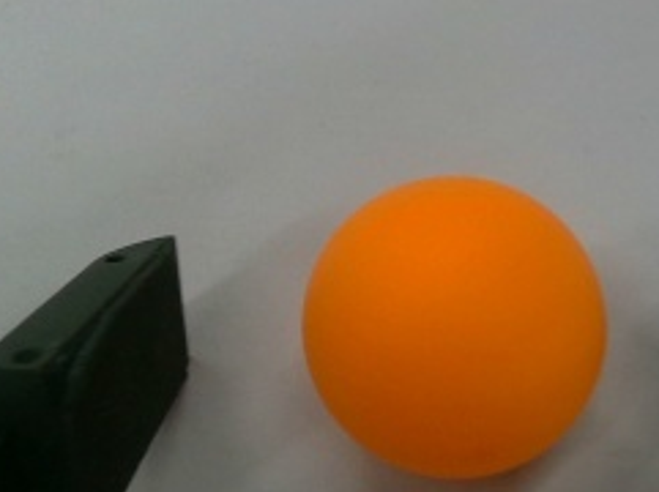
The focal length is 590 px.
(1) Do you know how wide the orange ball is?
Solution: 3.7 centimeters
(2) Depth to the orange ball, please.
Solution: 6.6 centimeters
